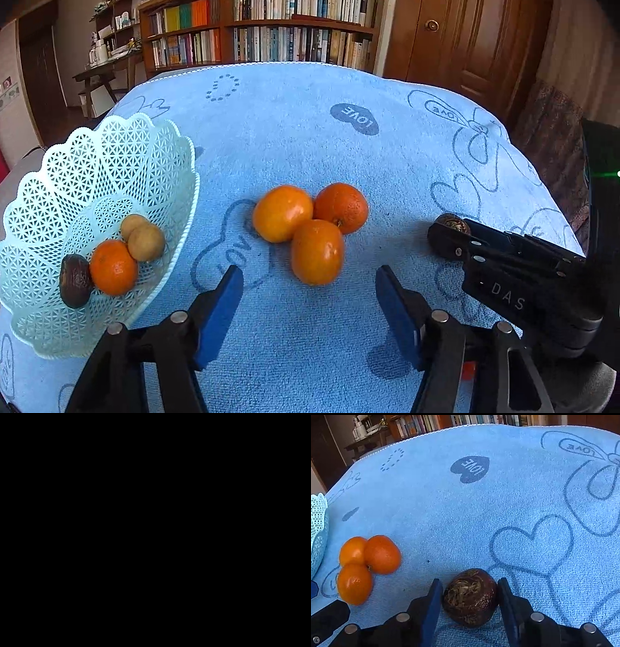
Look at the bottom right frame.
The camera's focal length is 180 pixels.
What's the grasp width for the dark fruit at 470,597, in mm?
35 millimeters.
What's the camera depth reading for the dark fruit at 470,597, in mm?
106 millimeters.
